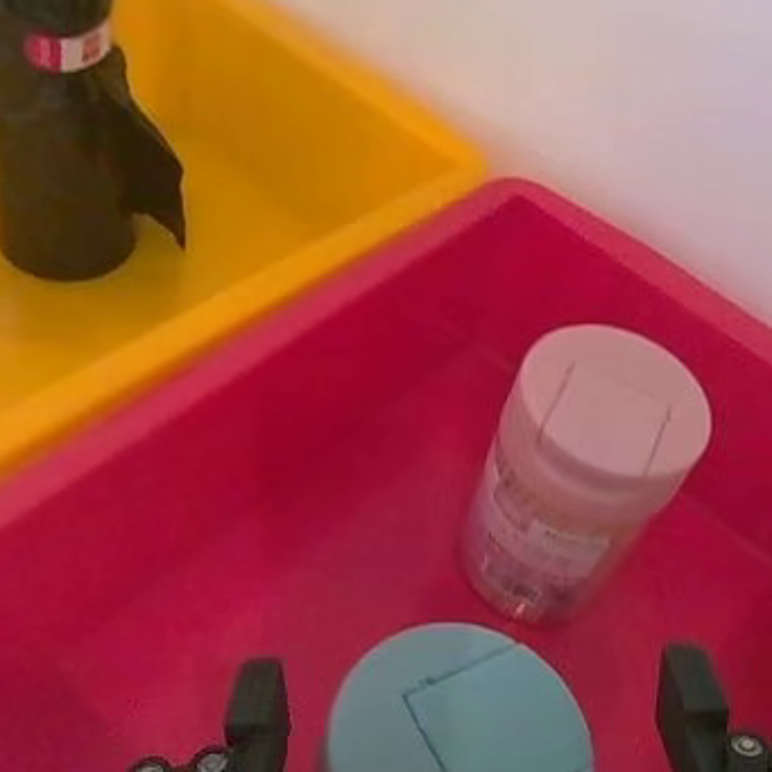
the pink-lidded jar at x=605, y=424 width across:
4.4 centimeters
